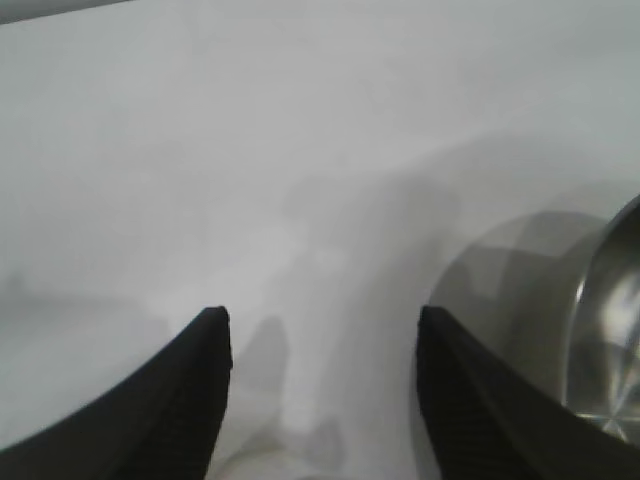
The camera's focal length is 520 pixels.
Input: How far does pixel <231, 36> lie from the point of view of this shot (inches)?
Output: Approximately 10.9 in
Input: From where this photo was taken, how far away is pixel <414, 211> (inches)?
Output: Approximately 11.1 in
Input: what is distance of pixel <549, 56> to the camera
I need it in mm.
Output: Approximately 351 mm
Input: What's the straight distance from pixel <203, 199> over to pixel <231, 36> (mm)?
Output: Approximately 94 mm
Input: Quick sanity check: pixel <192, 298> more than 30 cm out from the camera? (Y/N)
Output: N
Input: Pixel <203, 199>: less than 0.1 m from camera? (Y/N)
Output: N
